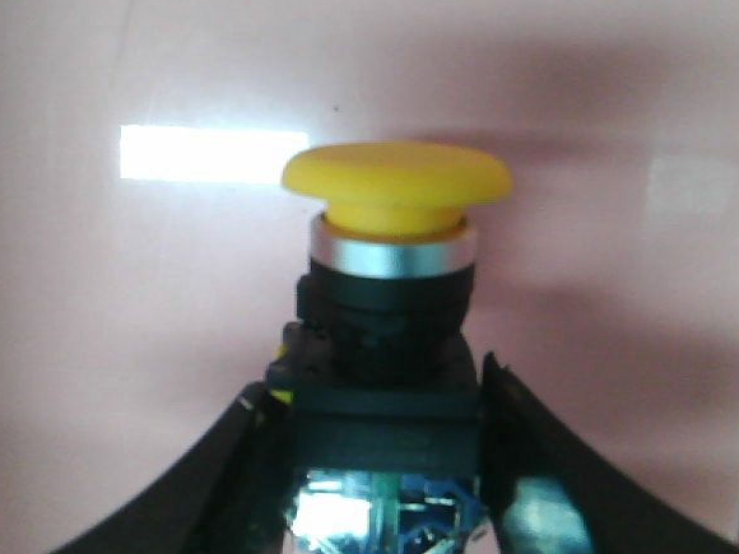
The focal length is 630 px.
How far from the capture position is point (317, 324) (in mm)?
114

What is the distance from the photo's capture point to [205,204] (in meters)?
0.166

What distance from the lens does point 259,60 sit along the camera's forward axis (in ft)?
0.511

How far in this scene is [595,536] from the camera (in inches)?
2.63

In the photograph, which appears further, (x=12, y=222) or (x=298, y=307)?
(x=12, y=222)

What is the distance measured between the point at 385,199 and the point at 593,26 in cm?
9.1

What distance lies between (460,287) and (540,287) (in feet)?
0.238

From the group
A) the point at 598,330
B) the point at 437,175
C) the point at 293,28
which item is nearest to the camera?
the point at 437,175

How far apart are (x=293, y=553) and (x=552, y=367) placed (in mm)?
86

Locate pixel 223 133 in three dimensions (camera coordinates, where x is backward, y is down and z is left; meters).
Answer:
(-0.161, -0.037, 0.038)

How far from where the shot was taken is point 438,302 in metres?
0.103

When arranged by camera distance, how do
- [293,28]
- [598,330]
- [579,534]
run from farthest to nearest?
1. [598,330]
2. [293,28]
3. [579,534]

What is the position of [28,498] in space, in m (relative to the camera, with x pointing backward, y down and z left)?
(-0.188, 0.065, 0.100)

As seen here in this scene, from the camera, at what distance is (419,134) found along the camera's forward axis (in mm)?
160

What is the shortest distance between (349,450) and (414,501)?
0.016 meters

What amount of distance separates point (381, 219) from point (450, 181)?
0.013 meters

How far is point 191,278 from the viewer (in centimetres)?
17.1

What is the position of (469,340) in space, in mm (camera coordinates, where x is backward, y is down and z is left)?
(-175, 18, -28)

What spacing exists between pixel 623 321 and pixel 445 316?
0.291 ft

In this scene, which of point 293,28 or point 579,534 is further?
point 293,28

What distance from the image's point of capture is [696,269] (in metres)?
0.169

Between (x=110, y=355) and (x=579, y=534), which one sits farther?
(x=110, y=355)

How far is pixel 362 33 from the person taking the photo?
0.154 meters
